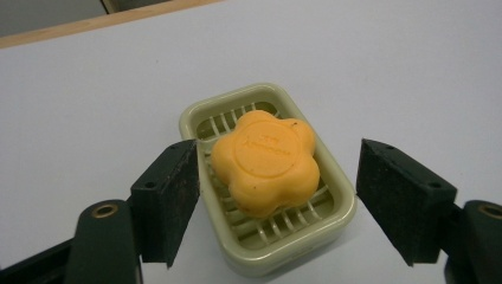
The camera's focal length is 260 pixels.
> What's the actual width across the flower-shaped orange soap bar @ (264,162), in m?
In reality, the flower-shaped orange soap bar @ (264,162) is 0.059 metres wide.
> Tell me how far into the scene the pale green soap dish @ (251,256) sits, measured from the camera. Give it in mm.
From where the picture was taken, the pale green soap dish @ (251,256) is about 133 millimetres away.
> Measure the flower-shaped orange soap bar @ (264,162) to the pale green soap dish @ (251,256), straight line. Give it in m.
The distance separating the flower-shaped orange soap bar @ (264,162) and the pale green soap dish @ (251,256) is roughly 0.049 metres.
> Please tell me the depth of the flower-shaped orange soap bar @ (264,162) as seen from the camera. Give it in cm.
The depth of the flower-shaped orange soap bar @ (264,162) is 14.1 centimetres.
